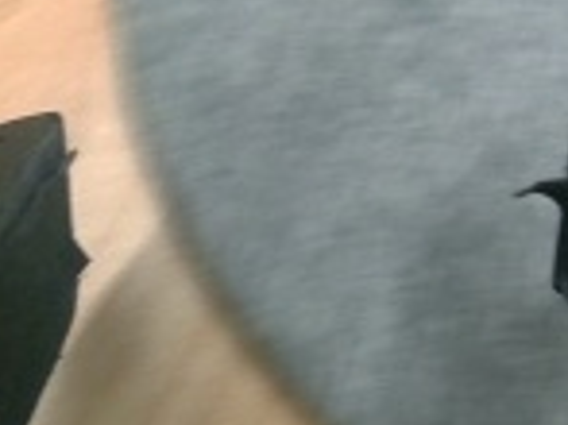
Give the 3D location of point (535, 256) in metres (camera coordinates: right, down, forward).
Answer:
(0.035, 0.006, 0.119)

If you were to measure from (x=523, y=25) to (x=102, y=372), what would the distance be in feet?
0.28

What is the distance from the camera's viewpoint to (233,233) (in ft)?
0.39

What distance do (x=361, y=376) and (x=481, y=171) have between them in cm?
3.6

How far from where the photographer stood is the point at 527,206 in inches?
4.81

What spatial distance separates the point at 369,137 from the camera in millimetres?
126

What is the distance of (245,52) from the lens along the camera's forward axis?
131mm

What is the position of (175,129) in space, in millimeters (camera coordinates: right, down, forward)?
(-16, -12, 125)

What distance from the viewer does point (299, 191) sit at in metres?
0.12

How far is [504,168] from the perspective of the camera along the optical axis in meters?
0.12

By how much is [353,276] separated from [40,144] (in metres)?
0.05

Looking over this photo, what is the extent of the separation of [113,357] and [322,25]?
0.06 meters

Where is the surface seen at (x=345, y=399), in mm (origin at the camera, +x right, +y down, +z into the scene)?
(8, 24, 110)

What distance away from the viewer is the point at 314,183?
0.12 meters

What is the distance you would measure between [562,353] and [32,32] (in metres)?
0.09

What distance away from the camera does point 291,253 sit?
0.12 metres

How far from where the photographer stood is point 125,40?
131mm

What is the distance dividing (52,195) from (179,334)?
0.03 meters
